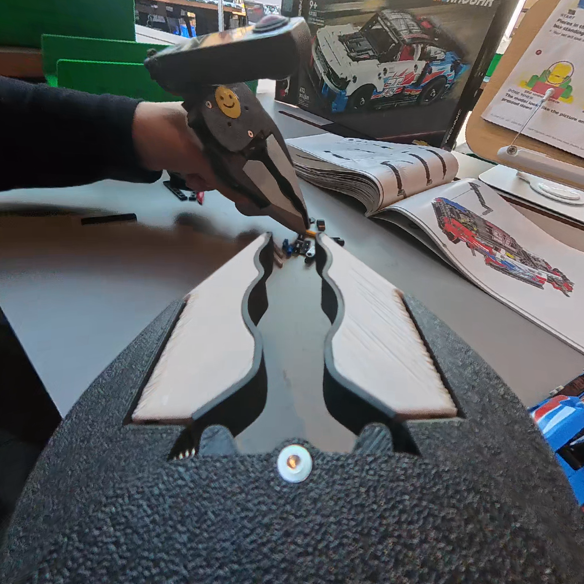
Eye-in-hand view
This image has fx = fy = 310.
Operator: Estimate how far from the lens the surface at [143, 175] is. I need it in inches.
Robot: Around 11.5 in.
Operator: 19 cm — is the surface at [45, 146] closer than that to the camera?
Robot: Nope.
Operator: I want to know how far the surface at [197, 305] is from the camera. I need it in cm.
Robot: Around 9.3 cm.
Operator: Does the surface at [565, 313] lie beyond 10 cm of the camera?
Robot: Yep.
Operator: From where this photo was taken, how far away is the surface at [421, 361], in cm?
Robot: Around 7.6 cm.
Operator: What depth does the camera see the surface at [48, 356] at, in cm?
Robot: Around 19.8 cm.
